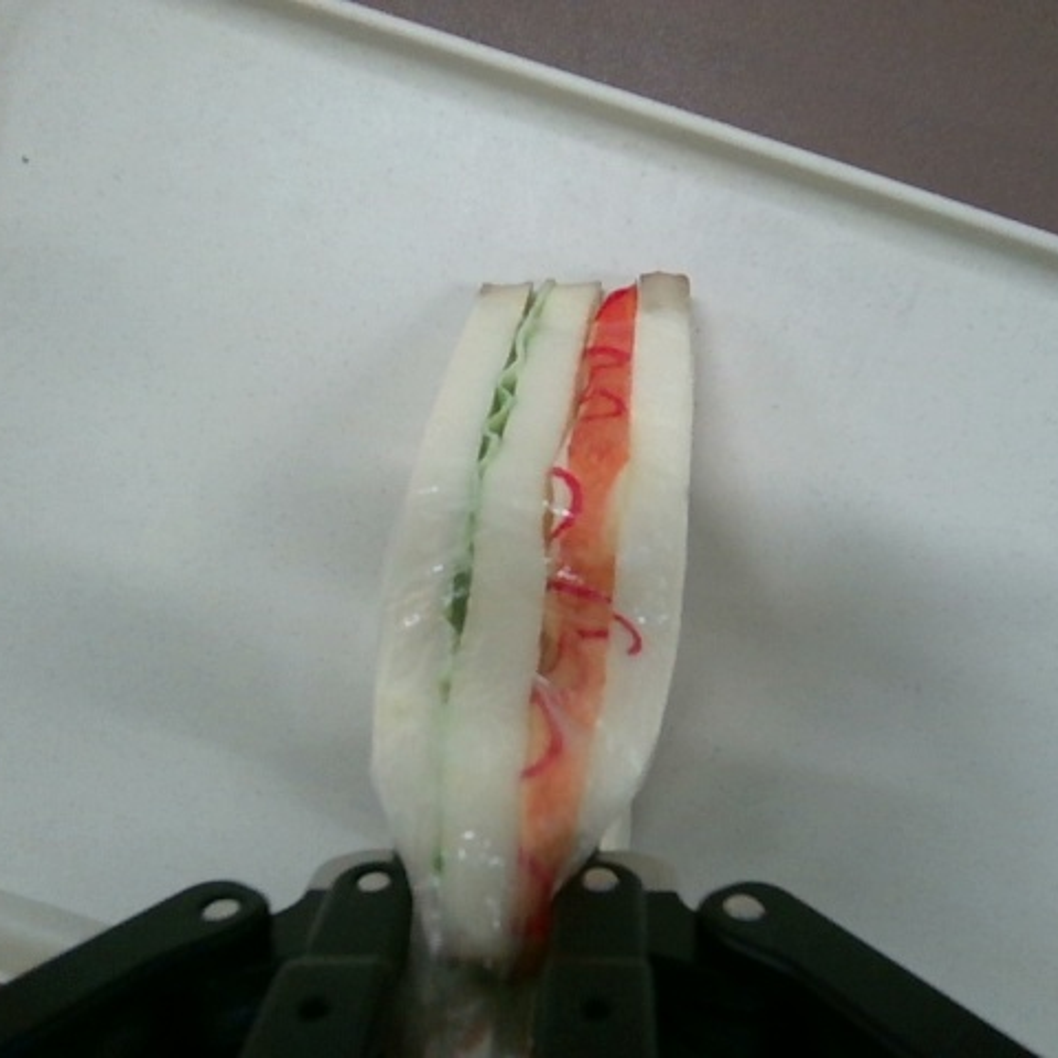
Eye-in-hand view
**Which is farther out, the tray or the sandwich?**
the tray

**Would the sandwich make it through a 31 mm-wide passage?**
nope

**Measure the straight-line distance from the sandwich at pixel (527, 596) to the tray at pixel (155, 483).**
roughly 127 mm

